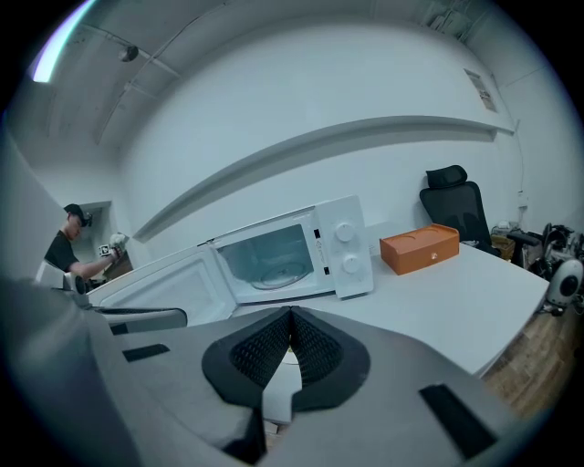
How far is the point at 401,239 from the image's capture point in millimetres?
396

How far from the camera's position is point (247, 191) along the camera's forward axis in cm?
105.4

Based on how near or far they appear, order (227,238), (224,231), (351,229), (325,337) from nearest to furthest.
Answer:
(325,337)
(351,229)
(227,238)
(224,231)

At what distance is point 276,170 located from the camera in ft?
3.227

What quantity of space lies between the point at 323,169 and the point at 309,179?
12.4 centimetres

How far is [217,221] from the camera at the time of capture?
3.781ft

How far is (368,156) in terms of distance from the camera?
849mm

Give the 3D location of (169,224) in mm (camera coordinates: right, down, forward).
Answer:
(-1423, -137, 1280)

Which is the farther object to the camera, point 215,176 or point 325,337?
point 215,176

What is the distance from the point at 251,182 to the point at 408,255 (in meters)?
1.084

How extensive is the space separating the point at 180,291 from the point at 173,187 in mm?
1265

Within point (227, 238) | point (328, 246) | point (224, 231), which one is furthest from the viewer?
point (224, 231)

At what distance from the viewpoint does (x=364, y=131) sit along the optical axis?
80.5cm

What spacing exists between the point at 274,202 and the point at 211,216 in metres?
0.623

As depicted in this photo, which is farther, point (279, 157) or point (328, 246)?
point (279, 157)

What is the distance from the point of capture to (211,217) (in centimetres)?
115.7

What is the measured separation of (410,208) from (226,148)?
4.795ft

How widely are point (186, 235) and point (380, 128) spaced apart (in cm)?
202.6

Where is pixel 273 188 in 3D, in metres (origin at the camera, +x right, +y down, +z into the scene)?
(-0.145, -0.370, 1.015)

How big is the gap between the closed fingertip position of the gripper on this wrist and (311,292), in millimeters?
292

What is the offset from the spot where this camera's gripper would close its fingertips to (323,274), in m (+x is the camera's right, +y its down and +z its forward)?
(0.090, 0.047, 0.247)

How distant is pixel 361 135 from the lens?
32.41 inches

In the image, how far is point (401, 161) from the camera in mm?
803

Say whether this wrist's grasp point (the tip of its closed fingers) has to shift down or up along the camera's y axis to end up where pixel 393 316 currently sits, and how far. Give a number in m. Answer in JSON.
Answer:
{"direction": "down", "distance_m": 0.112}

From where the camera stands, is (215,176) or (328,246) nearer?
(328,246)

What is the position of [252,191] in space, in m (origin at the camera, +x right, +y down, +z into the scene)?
(-0.320, -0.357, 1.048)

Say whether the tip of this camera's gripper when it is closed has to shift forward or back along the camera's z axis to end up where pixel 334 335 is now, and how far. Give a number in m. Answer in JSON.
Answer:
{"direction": "back", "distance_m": 0.048}
